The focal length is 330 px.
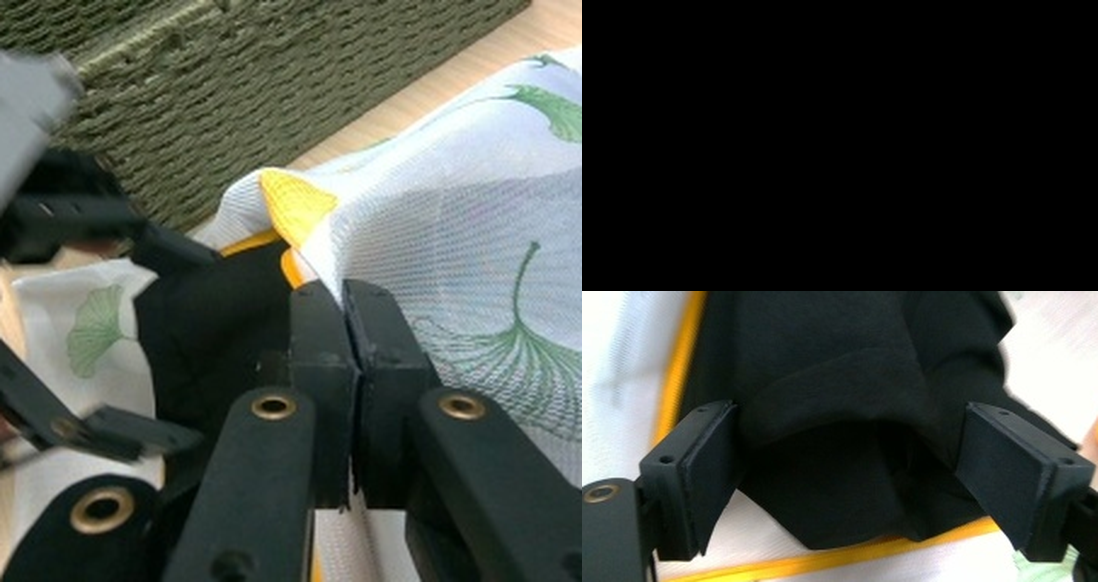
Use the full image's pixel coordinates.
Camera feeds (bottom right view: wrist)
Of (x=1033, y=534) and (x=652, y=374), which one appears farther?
(x=652, y=374)

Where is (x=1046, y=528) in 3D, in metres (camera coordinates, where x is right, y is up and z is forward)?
(0.044, -0.019, 0.073)

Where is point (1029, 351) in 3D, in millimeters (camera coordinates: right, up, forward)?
(101, 46, 180)

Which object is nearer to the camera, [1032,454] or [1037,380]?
[1032,454]

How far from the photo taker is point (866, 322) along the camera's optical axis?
9.4 cm

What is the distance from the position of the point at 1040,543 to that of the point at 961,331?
0.397 ft

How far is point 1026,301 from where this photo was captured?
193 mm

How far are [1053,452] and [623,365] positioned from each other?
181 mm

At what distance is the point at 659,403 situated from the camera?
15.7 centimetres

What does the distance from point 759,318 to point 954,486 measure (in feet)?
0.302

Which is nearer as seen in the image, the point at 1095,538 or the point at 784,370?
the point at 1095,538

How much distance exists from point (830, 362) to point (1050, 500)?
0.199 ft

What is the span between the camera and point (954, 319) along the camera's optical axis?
0.169m

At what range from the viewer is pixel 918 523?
131mm

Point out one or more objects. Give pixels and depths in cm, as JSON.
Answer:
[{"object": "black garment", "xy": [846, 339], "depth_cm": 9.2}]

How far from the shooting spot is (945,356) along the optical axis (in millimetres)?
164

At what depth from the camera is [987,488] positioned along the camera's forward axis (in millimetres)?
90

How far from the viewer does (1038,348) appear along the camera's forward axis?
0.181 metres
